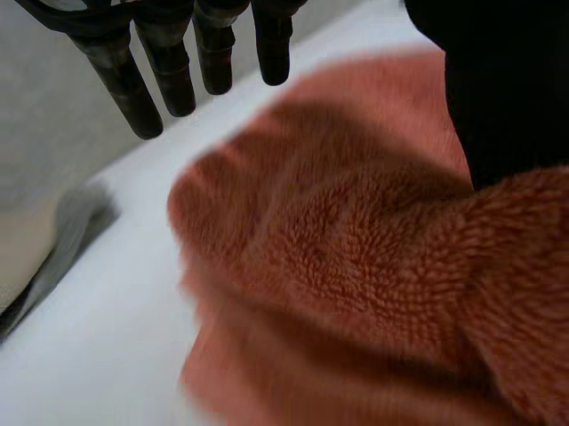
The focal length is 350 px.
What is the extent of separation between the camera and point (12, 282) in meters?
0.263

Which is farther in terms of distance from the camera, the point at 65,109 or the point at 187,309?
the point at 65,109

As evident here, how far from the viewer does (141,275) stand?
24.3cm

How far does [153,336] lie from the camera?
188 mm

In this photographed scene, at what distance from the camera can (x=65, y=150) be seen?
0.559m

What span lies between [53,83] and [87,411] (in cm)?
53.4

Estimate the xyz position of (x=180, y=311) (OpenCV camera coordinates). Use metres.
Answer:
(-0.059, 0.053, 0.194)

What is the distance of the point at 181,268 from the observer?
228 mm

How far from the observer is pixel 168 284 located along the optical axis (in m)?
0.221

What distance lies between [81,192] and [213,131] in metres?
0.174

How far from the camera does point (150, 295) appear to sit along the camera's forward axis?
0.718 ft

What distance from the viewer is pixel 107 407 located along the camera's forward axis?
0.533 ft

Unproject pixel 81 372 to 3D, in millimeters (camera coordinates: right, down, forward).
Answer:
(-112, 86, 190)

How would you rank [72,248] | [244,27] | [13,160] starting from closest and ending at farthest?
[72,248], [13,160], [244,27]

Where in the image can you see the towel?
(355,266)

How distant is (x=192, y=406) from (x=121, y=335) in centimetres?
8.2

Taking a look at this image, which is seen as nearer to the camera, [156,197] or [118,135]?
[156,197]

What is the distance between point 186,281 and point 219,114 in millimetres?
358
